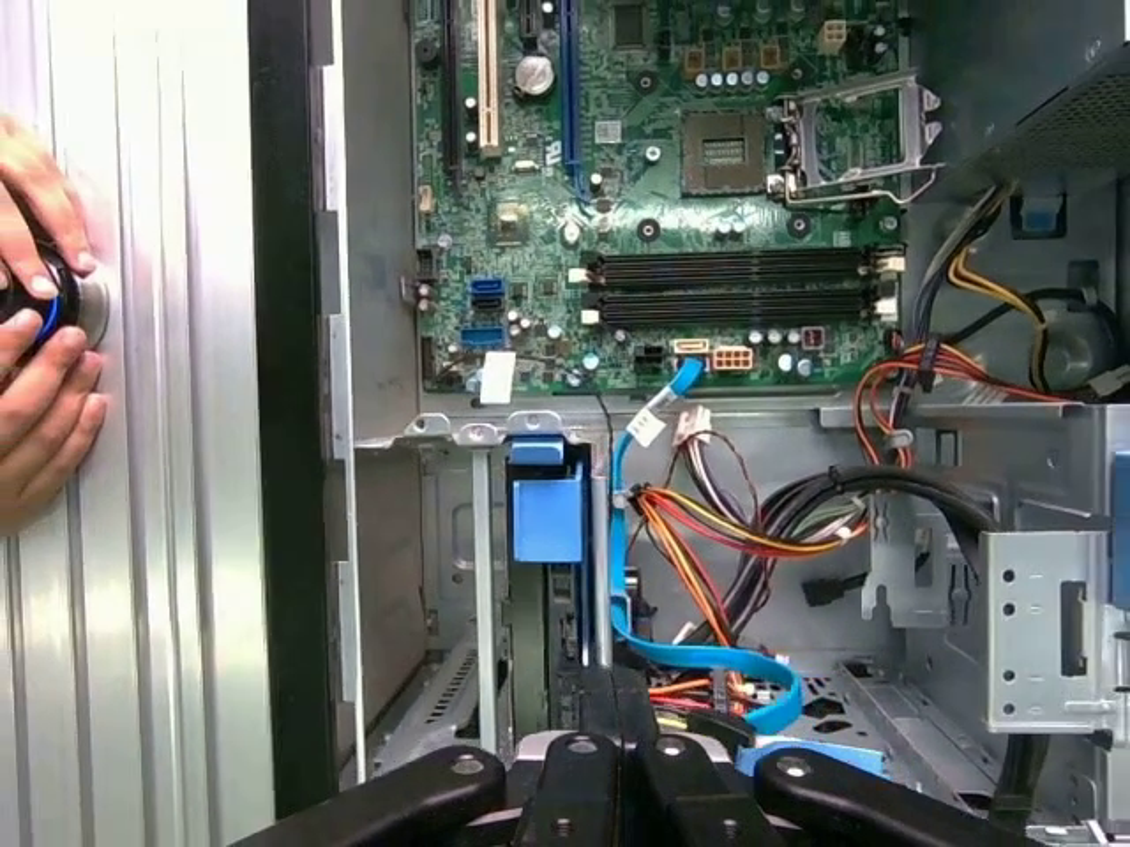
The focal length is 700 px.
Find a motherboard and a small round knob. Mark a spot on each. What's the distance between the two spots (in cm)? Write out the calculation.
Motherboard: at (707, 196), depth ≈ 35.5 cm
Small round knob: at (82, 309), depth ≈ 38.5 cm
Difference in the image plane ≈ 34.6 cm
Depth difference = 38.5 - 35.5 = 3.0 cm
Distance = √(difference in the image plane² + depth difference²) = √(34.6² + 3.0²) = 34.7 cm
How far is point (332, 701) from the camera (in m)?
0.216
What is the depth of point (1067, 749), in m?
0.224
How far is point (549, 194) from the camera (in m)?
0.360
